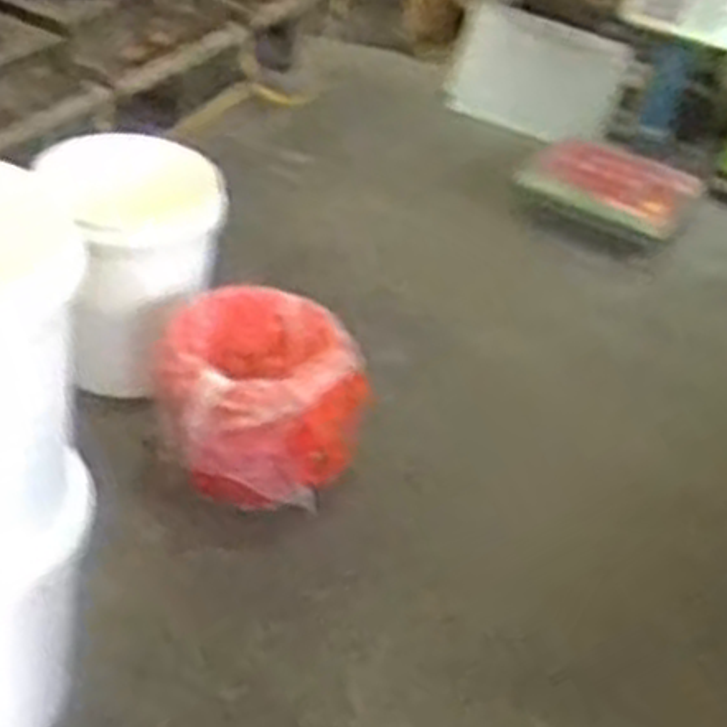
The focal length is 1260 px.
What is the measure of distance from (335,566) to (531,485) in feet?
1.565

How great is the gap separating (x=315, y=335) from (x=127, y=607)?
20.19 inches

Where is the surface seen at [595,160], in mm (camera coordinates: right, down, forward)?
(489, -428, 2731)

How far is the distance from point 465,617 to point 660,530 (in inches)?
17.54

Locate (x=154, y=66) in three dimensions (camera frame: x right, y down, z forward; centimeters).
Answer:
(-43.5, -61.5, 260.9)

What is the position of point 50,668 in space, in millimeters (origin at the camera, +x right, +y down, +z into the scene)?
(-391, 381, 1542)

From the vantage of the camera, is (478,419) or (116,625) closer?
(116,625)

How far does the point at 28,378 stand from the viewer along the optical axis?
4.527ft

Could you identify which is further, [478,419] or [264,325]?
[478,419]

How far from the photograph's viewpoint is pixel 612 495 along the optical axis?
2244mm

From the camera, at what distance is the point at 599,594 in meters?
2.145

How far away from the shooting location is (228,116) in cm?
281.2

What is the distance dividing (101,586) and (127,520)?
0.129 meters

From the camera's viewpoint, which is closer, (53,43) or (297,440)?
(297,440)

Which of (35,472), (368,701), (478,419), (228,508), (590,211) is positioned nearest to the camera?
(35,472)

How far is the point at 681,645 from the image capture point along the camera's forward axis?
206.4 centimetres

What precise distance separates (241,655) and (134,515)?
288 millimetres

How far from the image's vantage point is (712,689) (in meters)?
2.039

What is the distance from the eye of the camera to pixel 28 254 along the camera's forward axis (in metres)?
1.325

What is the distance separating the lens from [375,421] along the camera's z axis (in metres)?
2.223

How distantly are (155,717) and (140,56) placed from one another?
4.825 ft

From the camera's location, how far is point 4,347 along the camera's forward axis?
1.351 meters

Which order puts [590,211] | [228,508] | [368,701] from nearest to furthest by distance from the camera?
[368,701] < [228,508] < [590,211]
